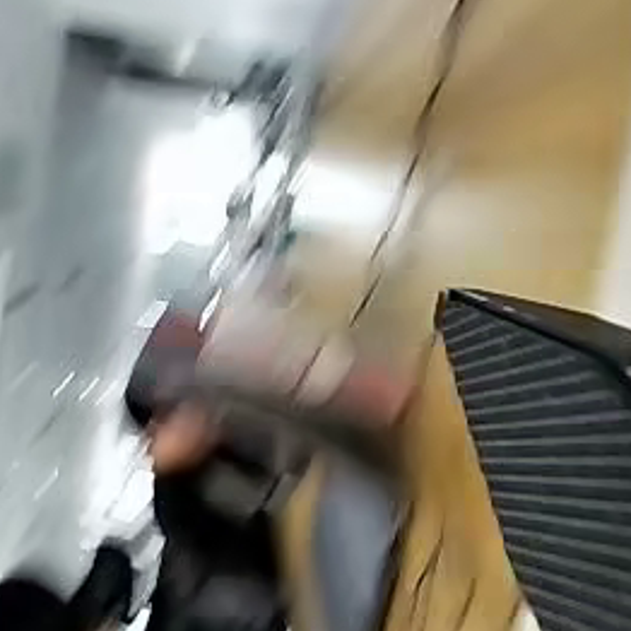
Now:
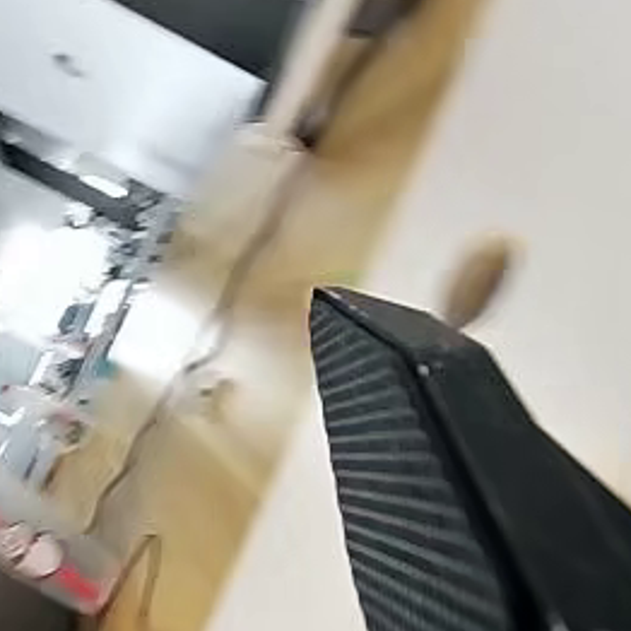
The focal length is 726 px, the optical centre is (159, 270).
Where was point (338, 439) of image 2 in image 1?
on the gripper
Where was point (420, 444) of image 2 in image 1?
on the gripper
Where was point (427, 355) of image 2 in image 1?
on the gripper
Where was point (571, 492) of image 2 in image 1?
on the gripper
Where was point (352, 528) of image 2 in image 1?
on the gripper
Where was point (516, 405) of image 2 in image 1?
on the gripper
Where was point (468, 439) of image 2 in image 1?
on the gripper
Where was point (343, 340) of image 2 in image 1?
on the gripper
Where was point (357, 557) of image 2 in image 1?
on the gripper
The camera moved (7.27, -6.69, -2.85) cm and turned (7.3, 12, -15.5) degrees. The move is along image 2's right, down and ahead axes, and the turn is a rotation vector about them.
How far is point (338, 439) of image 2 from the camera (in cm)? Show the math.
Match in image 1: it moves with the camera, so can't triangulate
Estimated depth: about 9.4 cm
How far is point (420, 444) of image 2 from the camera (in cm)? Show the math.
Match in image 1: it moves with the camera, so can't triangulate
Estimated depth: about 6.7 cm
